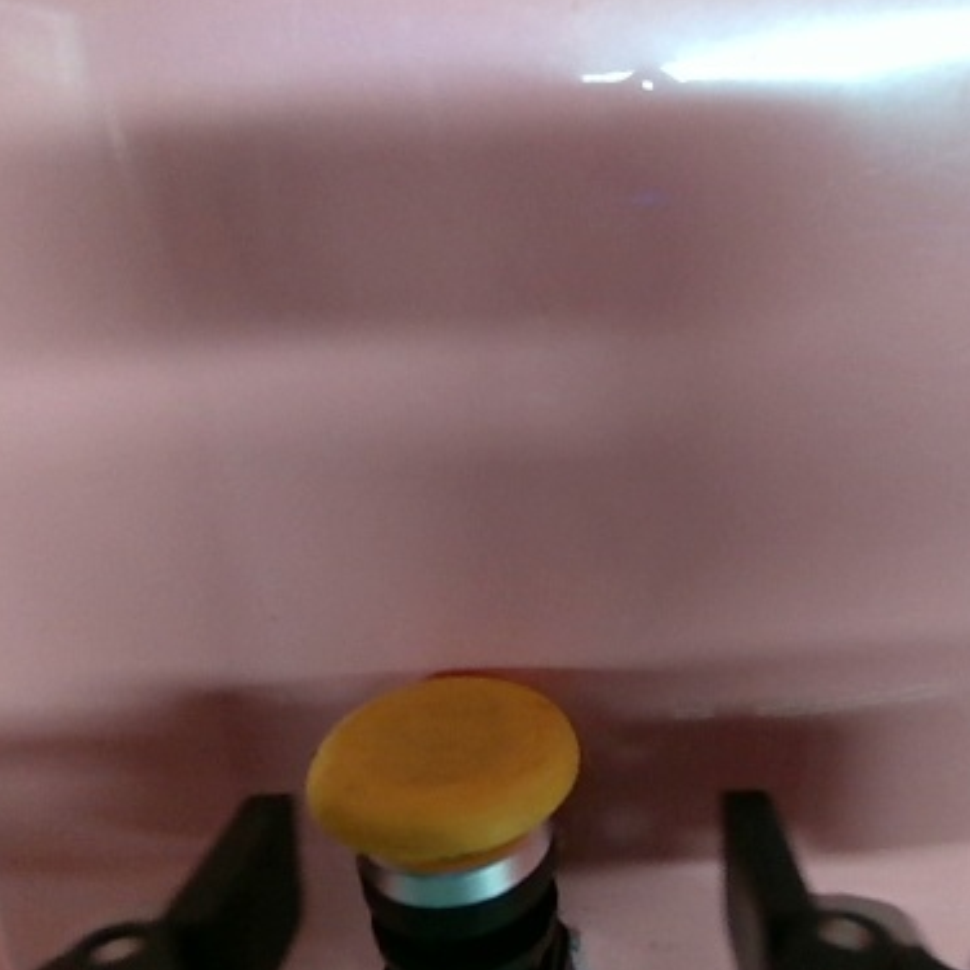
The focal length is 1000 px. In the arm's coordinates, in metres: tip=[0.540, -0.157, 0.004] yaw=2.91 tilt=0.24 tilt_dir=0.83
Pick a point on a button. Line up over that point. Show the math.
Button: pixel (447, 850)
Where the gripper would land: (510, 842)
Error right in the picture ≈ -0.003 m
Error up in the picture ≈ 0.018 m
Picture right, in the arm's axes = (cos(yaw), sin(yaw)) = (cos(2.91), sin(2.91)) = (-0.973, 0.230)
Picture up, in the arm's axes = (-sin(yaw), cos(yaw)) = (-0.230, -0.973)
Move = error right × picture right + error up × picture up = -0.003 × (-0.973, 0.230) + 0.018 × (-0.230, -0.973) = (-0.001, -0.018) m
Target = tip + move = (0.540, -0.157) + (-0.001, -0.018) = (0.539, -0.175) m
Distance to move = √((-0.001)² + (-0.018)²) = 0.018 m
Lined up before moving (within 0.02 m)? 0.018 < 0.02, so yes
